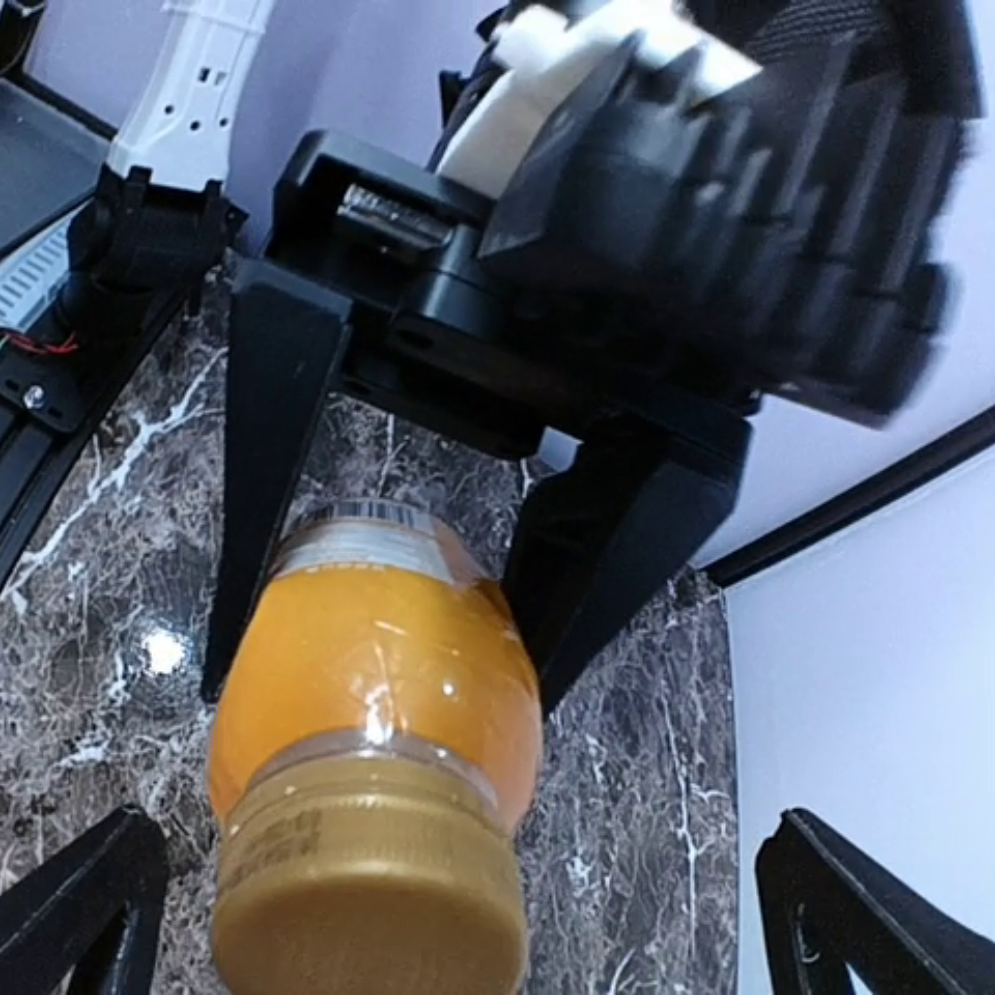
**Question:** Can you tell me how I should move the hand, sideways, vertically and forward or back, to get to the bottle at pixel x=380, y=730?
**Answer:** It's 1.2 centimetres left, 1.9 centimetres up and 0.7 centimetres forward.

